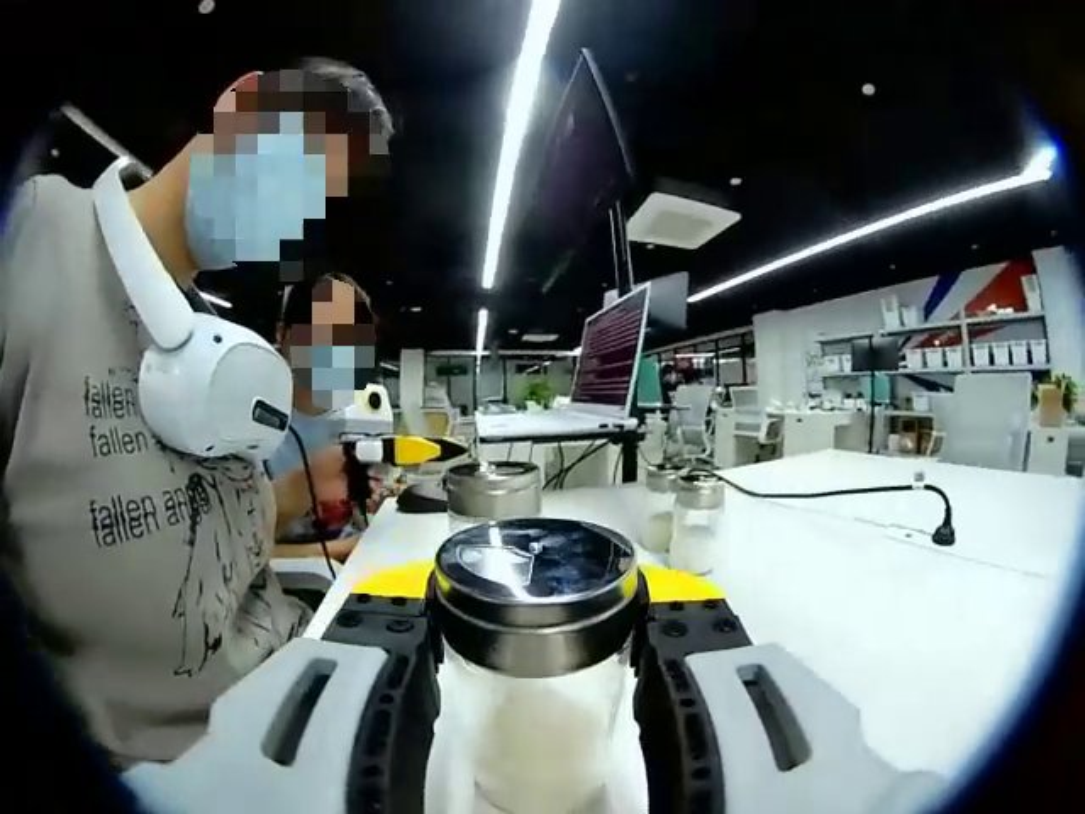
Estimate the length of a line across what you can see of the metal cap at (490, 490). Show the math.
Real size ≈ 5.2 cm
Edges: (448, 497), (540, 483)
Size in pixels = √((540 − 448)² + (497 − 483)²) = 93 px
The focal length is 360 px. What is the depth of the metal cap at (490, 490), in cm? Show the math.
Distance = focal length × real size / size in pixels = 360 × 5.2 / 93 = 20.1 cm
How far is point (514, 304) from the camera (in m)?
5.247
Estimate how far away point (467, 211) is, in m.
3.015
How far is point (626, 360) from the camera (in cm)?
62.8
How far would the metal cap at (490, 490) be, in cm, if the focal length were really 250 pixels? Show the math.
Distance = focal length × real size / size in pixels = 250 × 5.2 / 93 = 14.0 cm
